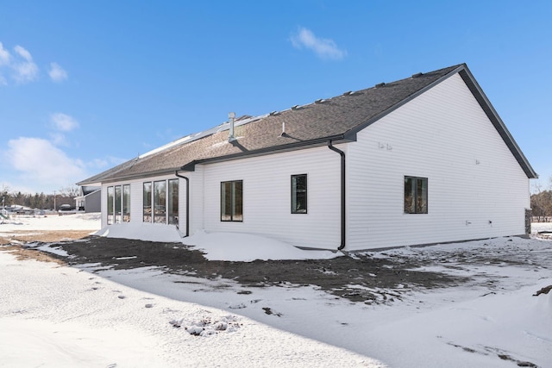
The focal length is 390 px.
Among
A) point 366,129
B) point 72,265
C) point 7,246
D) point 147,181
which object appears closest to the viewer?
point 72,265

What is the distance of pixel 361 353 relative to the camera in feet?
11.9

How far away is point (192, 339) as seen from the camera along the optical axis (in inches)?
156

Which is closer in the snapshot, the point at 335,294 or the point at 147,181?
the point at 335,294

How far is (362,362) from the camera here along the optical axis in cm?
340

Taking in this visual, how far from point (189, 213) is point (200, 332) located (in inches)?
449

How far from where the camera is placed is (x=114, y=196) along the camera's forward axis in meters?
20.2

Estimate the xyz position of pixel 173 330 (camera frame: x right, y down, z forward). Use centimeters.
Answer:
(-113, 162, 425)

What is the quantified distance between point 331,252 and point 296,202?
6.50ft

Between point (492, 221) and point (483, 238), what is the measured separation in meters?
1.01

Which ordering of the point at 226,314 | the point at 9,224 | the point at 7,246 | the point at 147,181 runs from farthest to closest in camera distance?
the point at 9,224 > the point at 147,181 > the point at 7,246 > the point at 226,314

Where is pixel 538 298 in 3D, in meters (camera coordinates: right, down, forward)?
(3.22, 1.41, 4.72)

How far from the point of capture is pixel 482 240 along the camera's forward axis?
1524 cm

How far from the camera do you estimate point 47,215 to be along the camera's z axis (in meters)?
55.8

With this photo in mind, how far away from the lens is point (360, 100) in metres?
13.9

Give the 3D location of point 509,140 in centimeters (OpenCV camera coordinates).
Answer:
(996, -184, 1645)

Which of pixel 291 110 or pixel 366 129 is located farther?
pixel 291 110

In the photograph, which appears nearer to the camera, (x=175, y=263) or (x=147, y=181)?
(x=175, y=263)

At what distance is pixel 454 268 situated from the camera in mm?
8859

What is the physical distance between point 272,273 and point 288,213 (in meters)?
4.06

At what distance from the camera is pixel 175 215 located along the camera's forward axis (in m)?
16.0

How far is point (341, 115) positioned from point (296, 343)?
9.71 metres

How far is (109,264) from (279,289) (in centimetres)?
533
